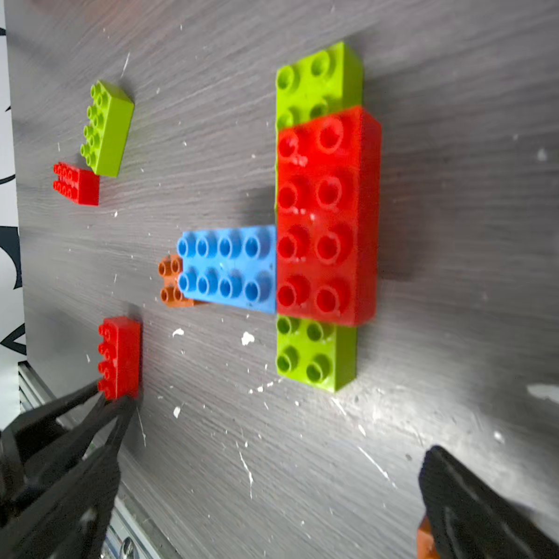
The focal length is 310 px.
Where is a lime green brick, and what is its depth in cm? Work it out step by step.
Position in the image: (317, 346)
Edge pixels: (277, 348), (355, 362)
Apparent size = sqrt((355 - 277)^2 + (362 - 348)^2) = 79 px
True size ≈ 3.5 cm
Depth = focal length * true size / apparent size = 310 * 3.5 / 79 = 13.7 cm
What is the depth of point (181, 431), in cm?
25.1
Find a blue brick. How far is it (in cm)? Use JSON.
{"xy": [227, 274], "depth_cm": 14.0}
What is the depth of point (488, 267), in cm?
10.7
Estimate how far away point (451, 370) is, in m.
0.118
